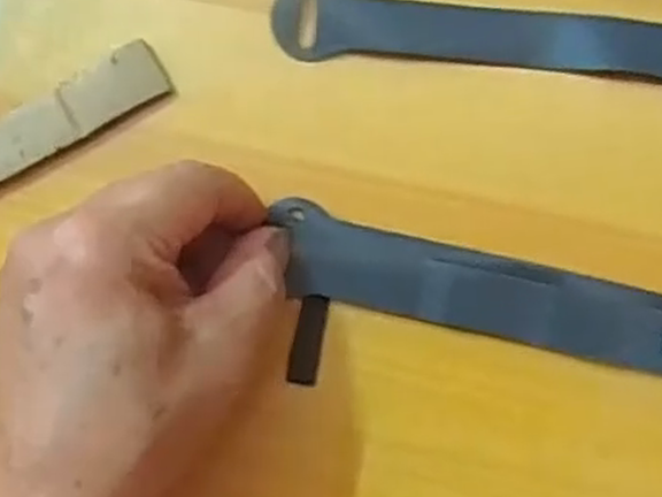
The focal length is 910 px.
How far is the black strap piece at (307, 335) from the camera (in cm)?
29.5
